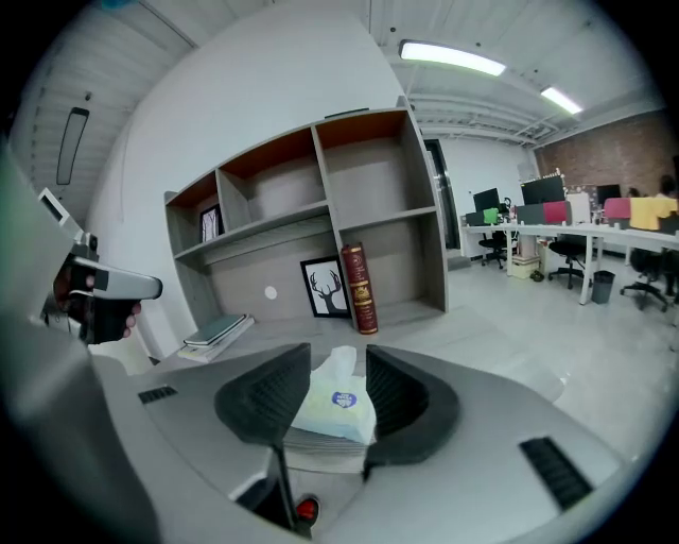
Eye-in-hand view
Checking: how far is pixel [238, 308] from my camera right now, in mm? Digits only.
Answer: 592
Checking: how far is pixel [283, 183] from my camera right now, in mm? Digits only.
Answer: 481
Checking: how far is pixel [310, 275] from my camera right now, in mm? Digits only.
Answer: 518
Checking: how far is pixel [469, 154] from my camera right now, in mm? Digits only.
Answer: 2461
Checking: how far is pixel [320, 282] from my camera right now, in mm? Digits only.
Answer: 507
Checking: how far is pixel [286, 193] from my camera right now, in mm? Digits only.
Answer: 487
